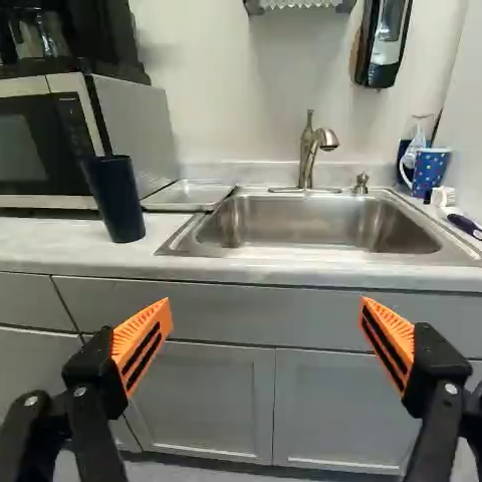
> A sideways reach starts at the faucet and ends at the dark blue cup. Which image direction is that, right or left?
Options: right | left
left
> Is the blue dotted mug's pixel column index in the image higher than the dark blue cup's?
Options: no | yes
yes
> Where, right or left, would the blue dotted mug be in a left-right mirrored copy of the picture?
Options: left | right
left
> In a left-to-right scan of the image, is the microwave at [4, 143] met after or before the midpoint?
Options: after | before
before
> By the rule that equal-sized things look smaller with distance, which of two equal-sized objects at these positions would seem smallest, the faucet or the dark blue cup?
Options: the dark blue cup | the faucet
the faucet
